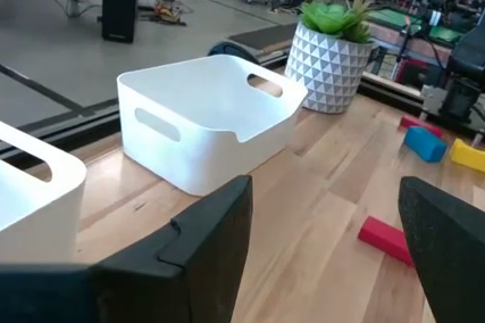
Operator: For horizontal centring in the photo, must the red bar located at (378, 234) travel left or right?
Robot: Left.
Operator: Would the gripper fingertips undershoot the red bar given a forward move of 11 cm? Return a boolean.
Robot: True
